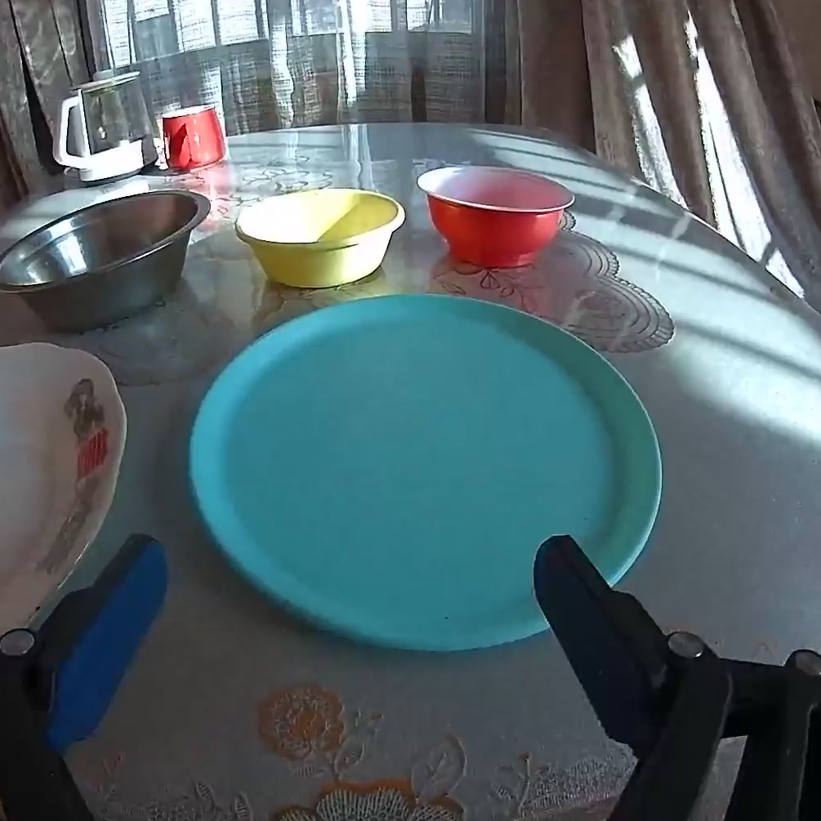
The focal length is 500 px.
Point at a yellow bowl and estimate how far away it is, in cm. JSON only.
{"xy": [321, 224], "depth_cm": 38.3}
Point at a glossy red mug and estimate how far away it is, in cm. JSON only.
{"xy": [194, 136], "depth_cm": 60.8}
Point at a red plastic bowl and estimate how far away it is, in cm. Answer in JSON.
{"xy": [498, 216], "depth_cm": 30.4}
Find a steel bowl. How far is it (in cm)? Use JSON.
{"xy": [54, 265], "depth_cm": 35.2}
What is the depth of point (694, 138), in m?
0.736
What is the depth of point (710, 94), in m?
0.698
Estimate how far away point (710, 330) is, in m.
0.282
